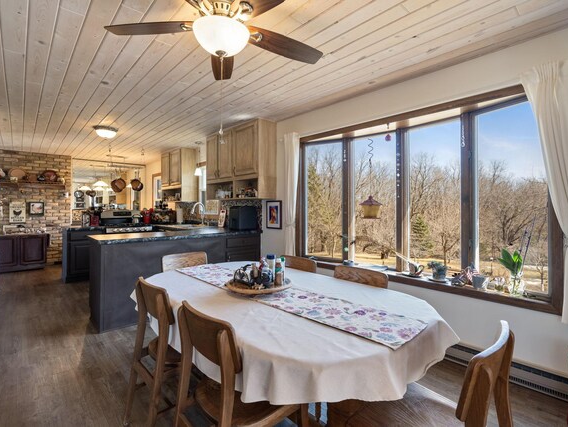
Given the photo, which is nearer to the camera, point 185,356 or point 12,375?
point 185,356

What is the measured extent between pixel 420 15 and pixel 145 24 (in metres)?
1.63

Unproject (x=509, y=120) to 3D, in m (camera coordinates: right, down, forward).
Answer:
(1.81, -0.74, 2.28)

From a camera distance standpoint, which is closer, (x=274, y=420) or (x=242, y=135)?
(x=274, y=420)

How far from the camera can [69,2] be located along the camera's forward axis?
1.75 m

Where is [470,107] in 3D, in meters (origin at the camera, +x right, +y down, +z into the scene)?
(1.56, -0.88, 2.38)

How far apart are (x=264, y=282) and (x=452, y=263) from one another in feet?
6.10

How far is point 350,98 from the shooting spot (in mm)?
3188

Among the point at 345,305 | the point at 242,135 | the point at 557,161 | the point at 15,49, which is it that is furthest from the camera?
the point at 242,135

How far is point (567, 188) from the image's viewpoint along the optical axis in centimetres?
182

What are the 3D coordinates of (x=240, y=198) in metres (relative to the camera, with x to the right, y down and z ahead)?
(-0.65, -0.22, 4.39)

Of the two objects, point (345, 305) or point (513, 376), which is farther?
point (513, 376)

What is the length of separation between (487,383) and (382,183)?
2.49m

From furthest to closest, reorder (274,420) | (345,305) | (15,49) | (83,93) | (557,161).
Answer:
(83,93)
(15,49)
(557,161)
(345,305)
(274,420)

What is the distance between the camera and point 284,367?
3.37ft

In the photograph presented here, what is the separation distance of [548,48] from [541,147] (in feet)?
2.22

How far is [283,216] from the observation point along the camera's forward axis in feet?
13.3

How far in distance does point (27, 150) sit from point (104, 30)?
605 cm

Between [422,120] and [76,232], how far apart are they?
551 centimetres

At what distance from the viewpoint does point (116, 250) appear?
310 centimetres

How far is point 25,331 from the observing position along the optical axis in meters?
3.09

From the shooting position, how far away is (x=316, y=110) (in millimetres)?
3581

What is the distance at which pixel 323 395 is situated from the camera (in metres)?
0.97
